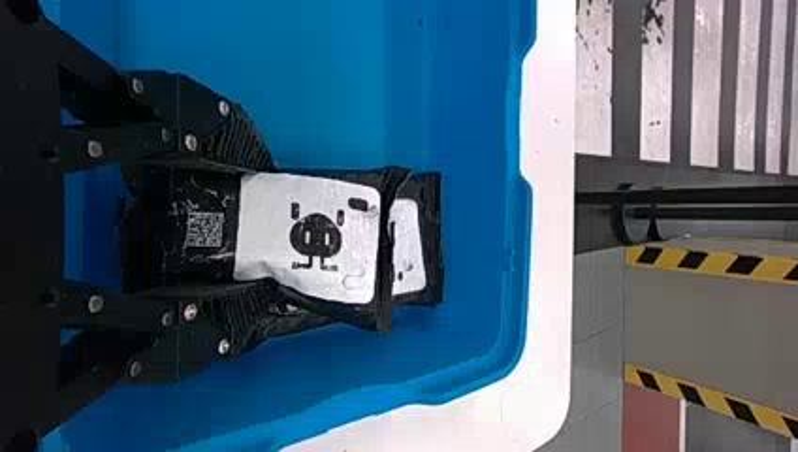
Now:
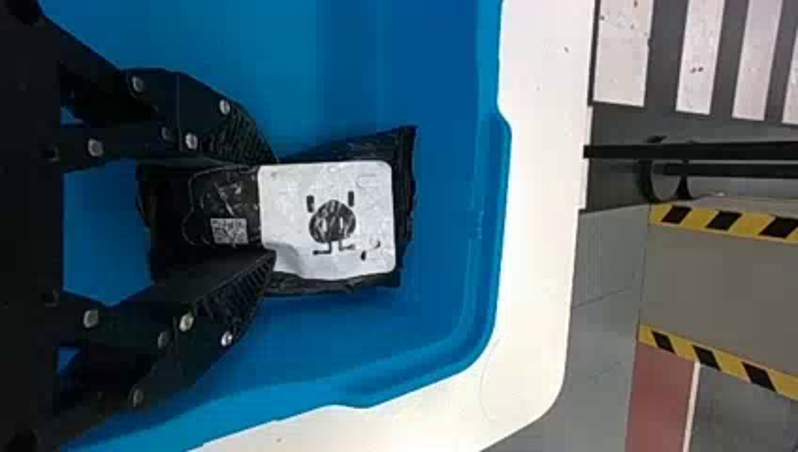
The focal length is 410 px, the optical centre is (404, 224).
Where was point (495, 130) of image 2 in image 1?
[520, 190]
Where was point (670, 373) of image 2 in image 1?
[658, 412]
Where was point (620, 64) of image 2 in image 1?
[588, 120]
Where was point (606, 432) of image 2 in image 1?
out of view
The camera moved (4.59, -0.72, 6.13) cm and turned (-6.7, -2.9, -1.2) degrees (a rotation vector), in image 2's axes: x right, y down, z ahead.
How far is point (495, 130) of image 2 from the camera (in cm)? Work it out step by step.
In image 1: (520, 190)
Lens distortion: small
Corrected for the turn = (520, 190) rotated by (6.7, 2.9, 1.2) degrees = (546, 143)
Parallax in x = 546 - 495 = 51 px
Pixels from centre = 546 - 404 = 142 px
Depth = (focal length * move right - pixels from centre * move ahead) / parallax = (410 * 4.59 - 142 * 6.13) / 51 = (1881.9 - 870.46) / 51 = 1011.44 / 51 = 19.8 cm
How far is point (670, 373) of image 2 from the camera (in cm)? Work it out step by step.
In image 1: (658, 412)
Lens distortion: small
Corrected for the turn = (658, 412) rotated by (6.7, 2.9, 1.2) degrees = (671, 367)
Parallax in y = 367 - 373 = -6 px, too small to triangulate
Depth by eye ≈ 221.5 cm
